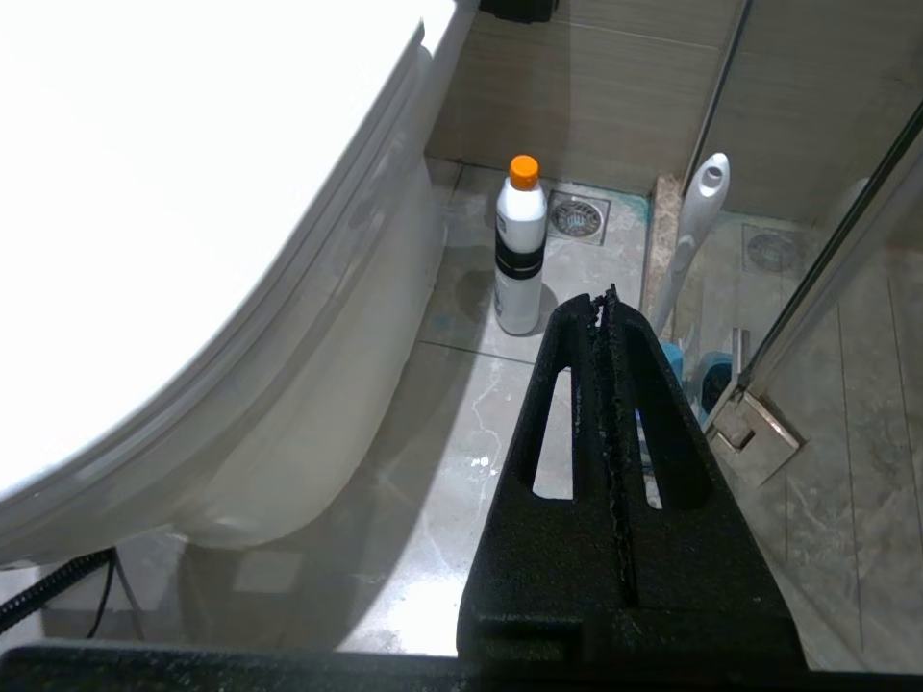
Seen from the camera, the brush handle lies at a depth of 44.9 centimetres.
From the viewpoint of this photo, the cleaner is 70.9 centimetres away.
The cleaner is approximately 5.7 centimetres in width.
